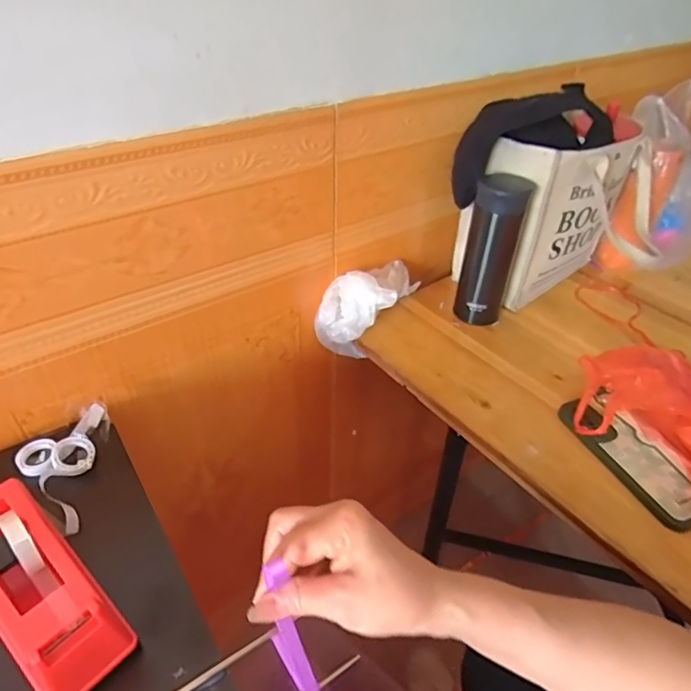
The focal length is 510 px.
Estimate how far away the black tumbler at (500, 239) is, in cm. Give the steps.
Edges: (510, 174), (466, 323)
True size ≈ 20.4 cm
Size in the image = √((510 - 466)² + (323 - 174)²) = 155 px
Distance = focal length × true size / size in the image = 510 × 20.4 / 155 = 67.1 cm
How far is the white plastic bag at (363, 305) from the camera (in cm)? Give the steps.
Edges: (400, 260), (331, 351)
True size ≈ 15.9 cm
Size in the image = √((400 - 331)² + (351 - 260)²) = 114 px
Distance = focal length × true size / size in the image = 510 × 15.9 / 114 = 71.1 cm
